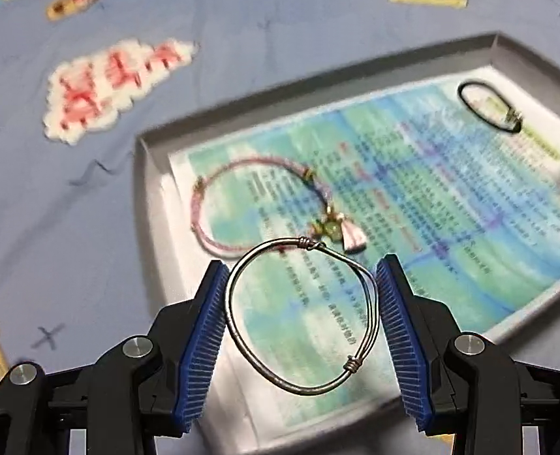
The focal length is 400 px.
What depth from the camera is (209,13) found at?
0.404 meters

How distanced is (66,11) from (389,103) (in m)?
0.497

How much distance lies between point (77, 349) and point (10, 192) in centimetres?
14.3

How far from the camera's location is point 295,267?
0.200 metres

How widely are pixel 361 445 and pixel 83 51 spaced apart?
1.409 ft

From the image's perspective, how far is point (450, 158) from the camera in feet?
0.762

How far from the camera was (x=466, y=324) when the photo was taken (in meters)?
0.169

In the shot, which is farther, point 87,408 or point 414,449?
point 414,449

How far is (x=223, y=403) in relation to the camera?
0.517ft

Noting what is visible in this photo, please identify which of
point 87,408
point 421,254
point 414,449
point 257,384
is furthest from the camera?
point 421,254

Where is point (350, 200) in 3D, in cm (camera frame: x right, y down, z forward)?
(3.9, -1.5, 22.2)

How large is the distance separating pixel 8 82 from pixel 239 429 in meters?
0.411

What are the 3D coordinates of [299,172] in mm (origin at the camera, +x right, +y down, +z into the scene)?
(11, -33, 237)

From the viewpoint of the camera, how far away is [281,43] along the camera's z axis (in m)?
0.342

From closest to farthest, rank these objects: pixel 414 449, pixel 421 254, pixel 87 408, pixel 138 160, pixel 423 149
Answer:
pixel 87 408
pixel 414 449
pixel 421 254
pixel 138 160
pixel 423 149

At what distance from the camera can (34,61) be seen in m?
0.369

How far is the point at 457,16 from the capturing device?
365mm

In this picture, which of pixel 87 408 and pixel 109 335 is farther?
pixel 109 335

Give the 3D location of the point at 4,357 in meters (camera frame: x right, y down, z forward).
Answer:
(-0.146, 0.075, 0.171)

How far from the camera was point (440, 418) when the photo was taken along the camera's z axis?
0.210 ft

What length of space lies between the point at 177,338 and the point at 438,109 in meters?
0.243

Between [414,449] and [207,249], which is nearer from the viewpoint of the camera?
[414,449]

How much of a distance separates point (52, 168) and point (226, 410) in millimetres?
208
